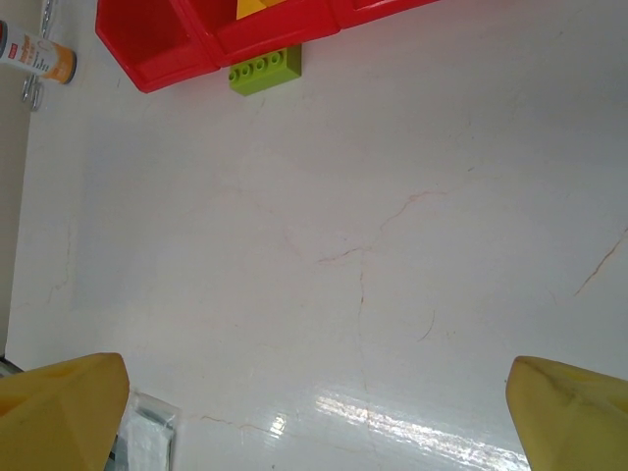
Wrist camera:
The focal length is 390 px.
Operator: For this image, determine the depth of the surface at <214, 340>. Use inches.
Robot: 13.6
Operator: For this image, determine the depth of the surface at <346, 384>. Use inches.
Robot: 10.4
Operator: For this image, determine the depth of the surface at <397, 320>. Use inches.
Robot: 9.7
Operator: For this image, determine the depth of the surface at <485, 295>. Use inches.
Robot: 8.6
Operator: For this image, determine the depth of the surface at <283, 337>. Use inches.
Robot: 11.8
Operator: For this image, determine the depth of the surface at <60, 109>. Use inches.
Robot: 23.1
